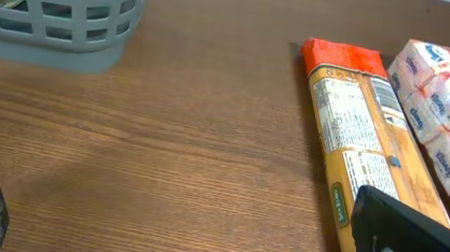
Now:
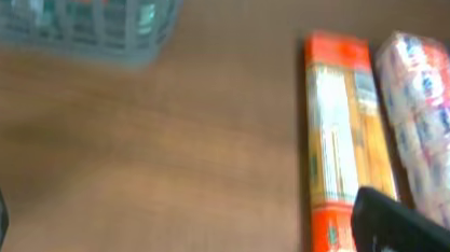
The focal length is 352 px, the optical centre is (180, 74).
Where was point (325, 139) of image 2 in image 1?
[349, 157]
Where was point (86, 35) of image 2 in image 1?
[19, 18]
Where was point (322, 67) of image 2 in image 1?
[330, 70]
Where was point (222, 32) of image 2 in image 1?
[203, 35]
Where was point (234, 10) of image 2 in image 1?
[216, 12]
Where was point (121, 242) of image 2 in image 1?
out of view
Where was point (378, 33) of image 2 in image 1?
[381, 41]
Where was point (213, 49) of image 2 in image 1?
[192, 52]
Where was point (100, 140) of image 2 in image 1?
[32, 167]
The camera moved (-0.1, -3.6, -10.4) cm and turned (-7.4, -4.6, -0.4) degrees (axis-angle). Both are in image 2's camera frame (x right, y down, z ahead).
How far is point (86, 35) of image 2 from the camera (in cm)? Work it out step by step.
Match in image 1: (19, 18)
Lens distortion: small
Corrected for the turn = (19, 18) rotated by (7.4, 4.6, 0.4) degrees = (48, -28)
Disparity in y = -28 - 35 = -63 px
Pixels from centre = -28 - 74 = -102 px
Depth = (focal length · move down - pixels from centre · move ahead) / disparity = (352 · (-3.6) - (-102) · (-10.4)) / (-63) = (-1267.2 - 1060.8) / (-63) = -2328 / (-63) = 37.0 cm
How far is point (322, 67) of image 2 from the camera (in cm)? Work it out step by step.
Match in image 1: (330, 70)
Lens distortion: small
Corrected for the turn = (330, 70) rotated by (7.4, 4.6, 0.4) degrees = (367, 24)
Disparity in x = 367 - 322 = 45 px
Pixels from centre = 367 - 180 = 187 px
Depth = (focal length · move right - pixels from centre · move ahead) / disparity = (352 · (-0.1) - 187 · (-10.4)) / 45 = (-35.2 - (-1944.8)) / 45 = 1909.6 / 45 = 42.4 cm
